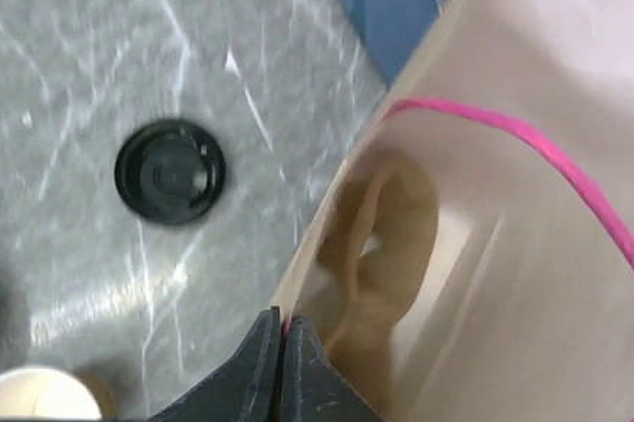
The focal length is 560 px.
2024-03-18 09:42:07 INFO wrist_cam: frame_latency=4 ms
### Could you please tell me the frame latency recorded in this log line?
The recorded frame latency is 4 ms.

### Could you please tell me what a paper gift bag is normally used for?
It is normally used for carrying or presenting items such as gifts.

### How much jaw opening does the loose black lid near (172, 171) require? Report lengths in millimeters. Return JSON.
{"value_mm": 88}

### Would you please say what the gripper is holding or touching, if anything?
The dark gripper appears to be touching the edge of the pale, open bag-like container.

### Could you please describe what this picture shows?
A dark gripper is at the edge of a pale, open bag-like container with a pink cord and a brown object inside, on a grey marbled surface with a round black lid-like item and part of a pale round object nearby.

